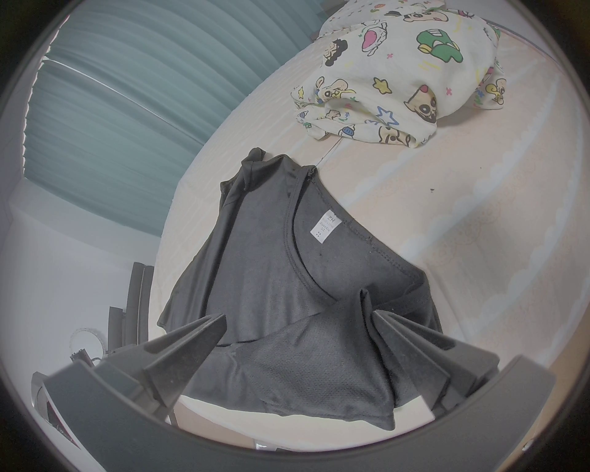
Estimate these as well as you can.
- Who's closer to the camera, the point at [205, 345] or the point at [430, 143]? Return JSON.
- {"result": "point at [205, 345]"}
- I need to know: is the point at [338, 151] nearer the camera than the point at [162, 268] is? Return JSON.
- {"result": true}
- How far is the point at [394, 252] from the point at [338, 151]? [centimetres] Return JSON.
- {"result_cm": 14.3}
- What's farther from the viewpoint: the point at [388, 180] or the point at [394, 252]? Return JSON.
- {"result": "point at [388, 180]"}
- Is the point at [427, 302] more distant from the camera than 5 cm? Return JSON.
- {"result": true}
